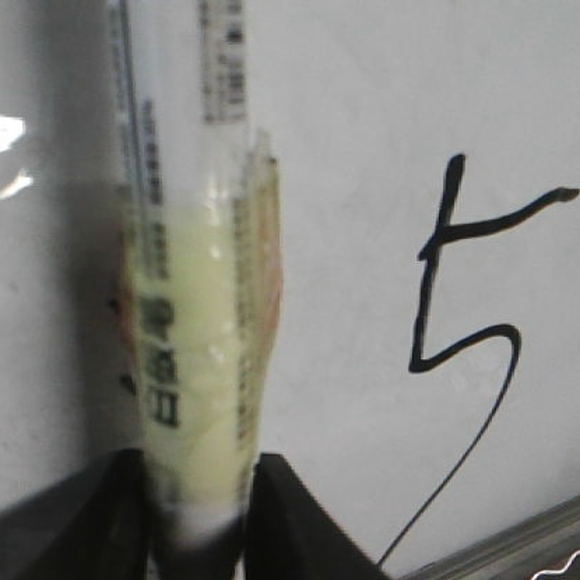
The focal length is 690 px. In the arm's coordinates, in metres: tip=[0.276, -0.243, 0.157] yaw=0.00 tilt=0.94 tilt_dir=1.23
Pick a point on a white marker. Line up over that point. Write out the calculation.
White marker: pixel (197, 322)
Going straight down, the gripper lands at: (195, 503)
Gap right in the picture ≈ -0.023 m
Gap up in the picture ≈ 0.007 m
Picture right, in the arm's axes = (cos(yaw), sin(yaw)) = (cos(0.00), sin(0.00)) = (1.000, 0.000)
Picture up, in the arm's axes = (-sin(yaw), cos(yaw)) = (0.000, 1.000)
Move = gap right * picture right + gap up * picture up = -0.023 * (1.000, 0.000) + 0.007 * (0.000, 1.000) = (-0.023, 0.007) m
Goal = tip + move = (0.276, -0.243) + (-0.023, 0.007) = (0.253, -0.236) m
Distance to move = sqrt((-0.023)^2 + 0.007^2) = 0.024 m
Already lined up (within 0.02 m)? 0.024 >= 0.02, so no
